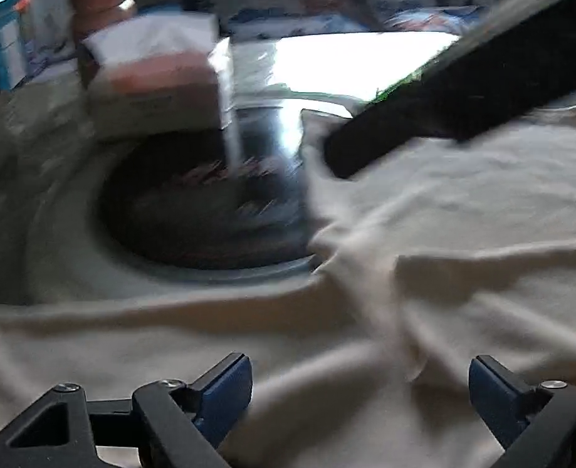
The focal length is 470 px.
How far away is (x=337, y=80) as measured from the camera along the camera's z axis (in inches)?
18.59

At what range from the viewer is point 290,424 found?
17.1 cm

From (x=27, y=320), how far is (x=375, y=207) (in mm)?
215

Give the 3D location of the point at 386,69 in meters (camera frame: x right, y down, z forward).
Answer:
(0.105, -0.184, 0.491)

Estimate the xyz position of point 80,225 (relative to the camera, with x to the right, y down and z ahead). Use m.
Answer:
(-0.147, -0.007, 0.308)

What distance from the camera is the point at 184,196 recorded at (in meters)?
0.323

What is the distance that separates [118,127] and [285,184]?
180 mm

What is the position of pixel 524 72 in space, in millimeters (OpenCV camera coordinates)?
(41, -30, 73)

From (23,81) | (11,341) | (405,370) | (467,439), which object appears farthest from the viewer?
(23,81)

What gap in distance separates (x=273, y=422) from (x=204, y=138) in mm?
275

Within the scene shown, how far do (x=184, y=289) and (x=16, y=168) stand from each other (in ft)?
0.864

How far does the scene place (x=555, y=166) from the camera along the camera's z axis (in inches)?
11.97

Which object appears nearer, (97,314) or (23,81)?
(97,314)

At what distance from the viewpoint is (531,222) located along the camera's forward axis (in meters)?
0.256

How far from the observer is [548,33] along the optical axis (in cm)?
6.4

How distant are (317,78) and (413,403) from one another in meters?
0.391

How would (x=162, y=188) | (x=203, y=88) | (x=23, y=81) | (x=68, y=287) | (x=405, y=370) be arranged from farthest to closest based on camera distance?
(x=23, y=81) → (x=203, y=88) → (x=162, y=188) → (x=68, y=287) → (x=405, y=370)

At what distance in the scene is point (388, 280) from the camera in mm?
223

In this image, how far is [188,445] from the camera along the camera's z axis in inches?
3.01

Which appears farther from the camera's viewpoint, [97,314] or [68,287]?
[68,287]

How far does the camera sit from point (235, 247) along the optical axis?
0.902 ft

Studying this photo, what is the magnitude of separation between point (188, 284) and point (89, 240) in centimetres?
9.0

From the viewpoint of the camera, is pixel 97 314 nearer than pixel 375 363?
No
